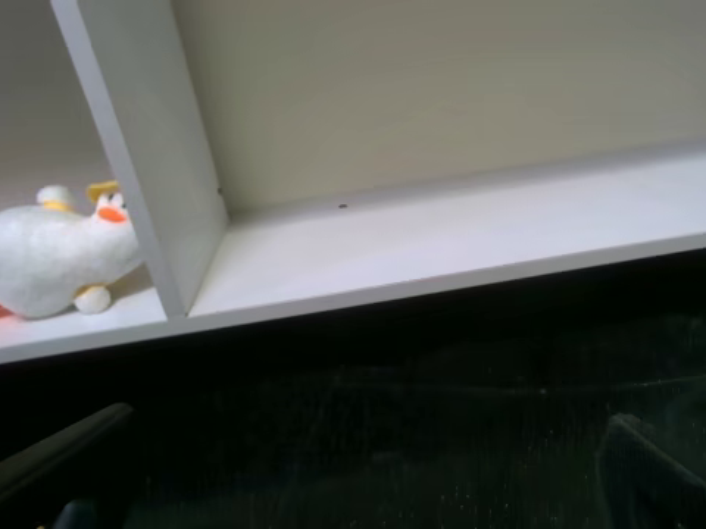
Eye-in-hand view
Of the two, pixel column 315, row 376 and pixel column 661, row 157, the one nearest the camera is pixel column 315, row 376.
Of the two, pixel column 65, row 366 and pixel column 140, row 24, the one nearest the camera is pixel column 140, row 24.
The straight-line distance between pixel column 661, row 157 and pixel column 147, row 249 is 442 millimeters.
